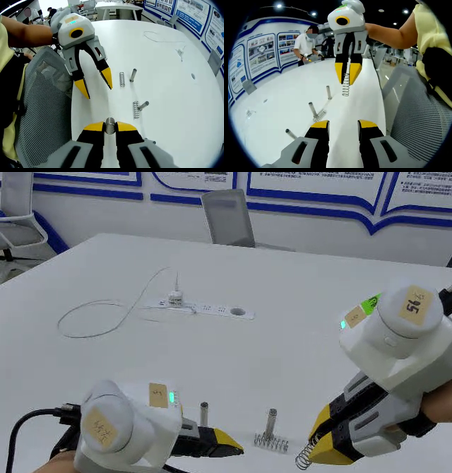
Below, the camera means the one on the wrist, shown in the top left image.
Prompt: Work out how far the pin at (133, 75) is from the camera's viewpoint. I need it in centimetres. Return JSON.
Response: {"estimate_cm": 25.2}

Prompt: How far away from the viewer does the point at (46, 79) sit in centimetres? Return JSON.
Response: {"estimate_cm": 20.1}

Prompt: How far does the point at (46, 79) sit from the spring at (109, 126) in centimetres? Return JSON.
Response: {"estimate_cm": 23.2}

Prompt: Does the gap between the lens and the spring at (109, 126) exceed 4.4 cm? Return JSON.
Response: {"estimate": true}

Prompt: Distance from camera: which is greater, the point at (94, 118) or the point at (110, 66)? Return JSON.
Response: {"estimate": "point at (110, 66)"}

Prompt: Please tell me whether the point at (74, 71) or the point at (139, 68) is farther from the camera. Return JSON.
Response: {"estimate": "point at (139, 68)"}

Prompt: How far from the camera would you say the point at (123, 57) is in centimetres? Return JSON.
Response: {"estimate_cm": 34.5}

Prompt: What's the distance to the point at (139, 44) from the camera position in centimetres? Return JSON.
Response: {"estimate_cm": 40.0}

